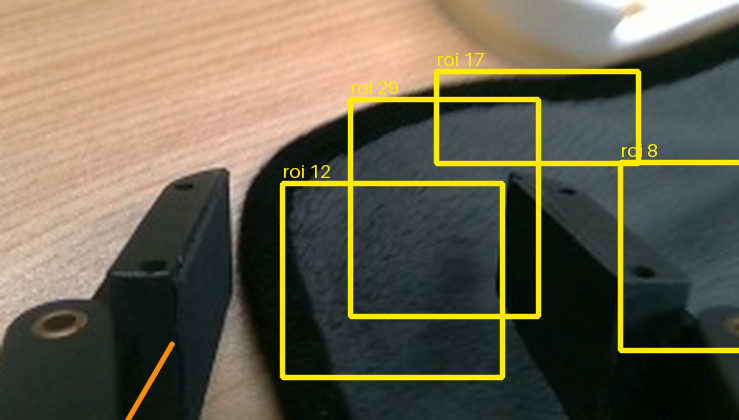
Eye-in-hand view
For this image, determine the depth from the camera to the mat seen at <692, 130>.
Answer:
6.2 inches.
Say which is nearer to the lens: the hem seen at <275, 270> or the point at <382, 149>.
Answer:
The hem seen at <275, 270>.
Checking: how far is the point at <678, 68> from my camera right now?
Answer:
6.7 inches.
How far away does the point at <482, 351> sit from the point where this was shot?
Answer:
3.9 inches.
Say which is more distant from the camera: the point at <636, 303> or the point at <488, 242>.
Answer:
The point at <488, 242>.
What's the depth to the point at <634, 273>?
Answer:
2.9 inches.
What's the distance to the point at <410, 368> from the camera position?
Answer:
4.2 inches.
